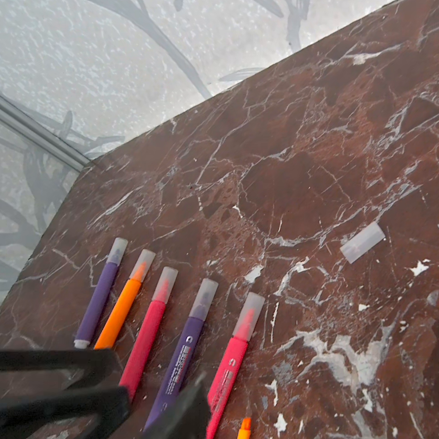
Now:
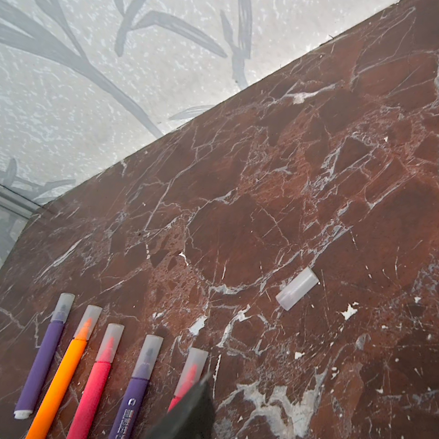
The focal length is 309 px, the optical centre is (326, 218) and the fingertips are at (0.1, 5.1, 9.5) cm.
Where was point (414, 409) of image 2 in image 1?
out of view
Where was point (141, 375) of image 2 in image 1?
[198, 315]
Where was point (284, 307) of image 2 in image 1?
[347, 261]
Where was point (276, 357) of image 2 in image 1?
[338, 308]
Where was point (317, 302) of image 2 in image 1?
[383, 257]
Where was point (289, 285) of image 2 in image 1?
[351, 240]
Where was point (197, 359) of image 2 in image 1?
[255, 304]
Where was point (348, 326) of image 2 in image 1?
[418, 282]
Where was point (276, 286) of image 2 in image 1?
[337, 240]
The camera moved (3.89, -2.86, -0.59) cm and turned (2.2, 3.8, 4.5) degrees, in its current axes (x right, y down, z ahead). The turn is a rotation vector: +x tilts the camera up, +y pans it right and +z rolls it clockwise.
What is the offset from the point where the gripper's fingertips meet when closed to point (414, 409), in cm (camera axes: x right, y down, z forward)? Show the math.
Same point in image 1: out of view, so can't triangulate
Depth ~ 18.8 cm
Right of the camera ~ 5.4 cm
Down from the camera ~ 10.9 cm
From the fingertips = (right, down, depth) - fingertips = (5.4, 10.9, 18.8) - (0.1, 5.1, 9.5) = (5.3, 5.8, 9.3) cm
Would the fingertips close on that exact spot? no
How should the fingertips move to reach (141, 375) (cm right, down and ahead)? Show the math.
Same point in image 1: (198, 315)
Lens distortion: small
Corrected for the turn = (198, 315) rotated by (-2.2, -3.8, -4.5) degrees = (180, 342)
Disparity in x = 180 - 141 = 39 px
Pixels from centre = 180 - 326 = -146 px
Depth = (focal length * move right - pixels from centre * move ahead) / disparity = (309 * 3.89 - (-146) * (-0.59)) / 39 = (1202.01 - 86.14) / 39 = 1115.87 / 39 = 28.6 cm
Right of the camera ~ -17.2 cm
Down from the camera ~ 13.5 cm
From the fingertips = (right, down, depth) - fingertips = (-17.2, 13.5, 28.6) - (0.1, 5.1, 9.5) = (-17.3, 8.4, 19.1) cm
Would the fingertips close on that exact spot? no
